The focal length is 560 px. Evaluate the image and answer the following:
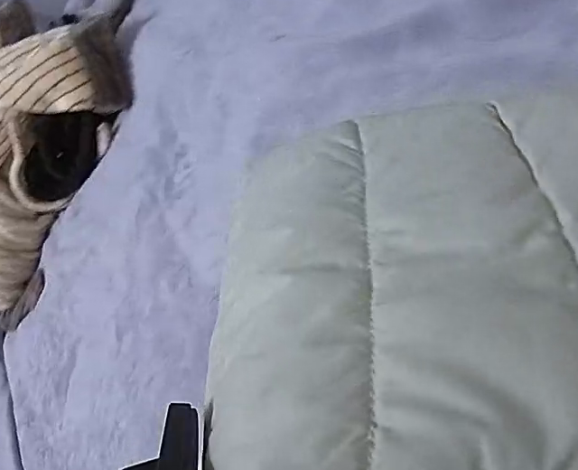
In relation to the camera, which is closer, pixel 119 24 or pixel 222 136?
pixel 222 136

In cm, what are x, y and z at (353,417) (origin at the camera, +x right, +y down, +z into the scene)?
(1.1, 2.8, 8.3)

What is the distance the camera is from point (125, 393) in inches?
18.53

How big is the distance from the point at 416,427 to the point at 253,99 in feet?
0.923

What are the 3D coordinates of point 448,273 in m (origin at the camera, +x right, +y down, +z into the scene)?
(0.032, 0.007, 0.106)

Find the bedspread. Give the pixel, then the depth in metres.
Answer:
[499, 8], 0.210 metres

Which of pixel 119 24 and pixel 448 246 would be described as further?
pixel 119 24

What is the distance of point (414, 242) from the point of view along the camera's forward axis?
0.114 meters

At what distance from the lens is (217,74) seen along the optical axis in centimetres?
40.0

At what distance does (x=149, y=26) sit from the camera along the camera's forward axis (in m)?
0.591

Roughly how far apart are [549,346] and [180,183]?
1.259ft

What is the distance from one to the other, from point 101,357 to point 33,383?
33.4 cm

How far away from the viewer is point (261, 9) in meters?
0.376

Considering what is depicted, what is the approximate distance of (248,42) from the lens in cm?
36.9

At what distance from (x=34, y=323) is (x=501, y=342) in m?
0.899

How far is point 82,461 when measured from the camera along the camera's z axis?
21.91 inches

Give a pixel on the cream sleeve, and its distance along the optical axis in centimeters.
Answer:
[482, 316], 9.6 centimeters

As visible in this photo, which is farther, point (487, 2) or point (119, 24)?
point (119, 24)

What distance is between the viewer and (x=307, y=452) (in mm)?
79
